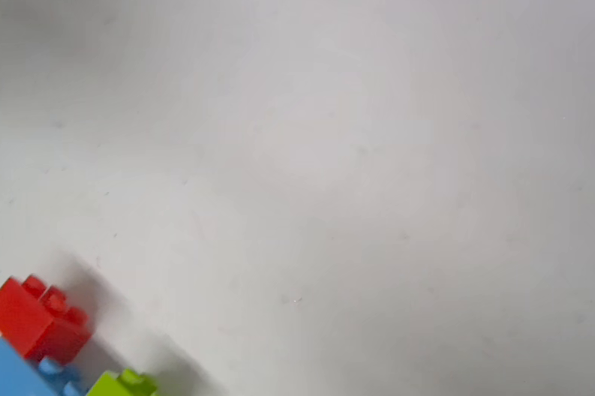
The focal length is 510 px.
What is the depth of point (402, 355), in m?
0.212
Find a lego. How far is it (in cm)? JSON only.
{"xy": [33, 316], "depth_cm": 21.1}
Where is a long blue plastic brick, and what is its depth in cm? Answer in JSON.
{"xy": [33, 394], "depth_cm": 19.9}
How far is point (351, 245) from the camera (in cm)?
23.1
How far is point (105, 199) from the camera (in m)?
0.259
